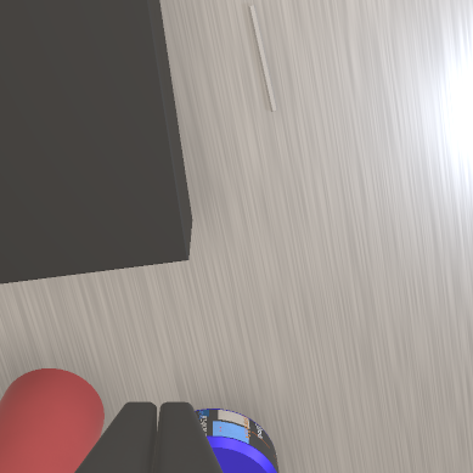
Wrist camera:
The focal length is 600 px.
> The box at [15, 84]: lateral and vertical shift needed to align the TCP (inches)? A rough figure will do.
left 3 inches, then up 3 inches
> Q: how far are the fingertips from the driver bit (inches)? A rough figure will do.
approx. 9 inches
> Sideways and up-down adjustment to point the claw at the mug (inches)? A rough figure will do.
left 3 inches, then down 4 inches
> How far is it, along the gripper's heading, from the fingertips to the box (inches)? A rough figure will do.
approx. 6 inches
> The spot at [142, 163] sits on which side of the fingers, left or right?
left
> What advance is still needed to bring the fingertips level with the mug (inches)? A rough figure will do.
approx. 6 inches
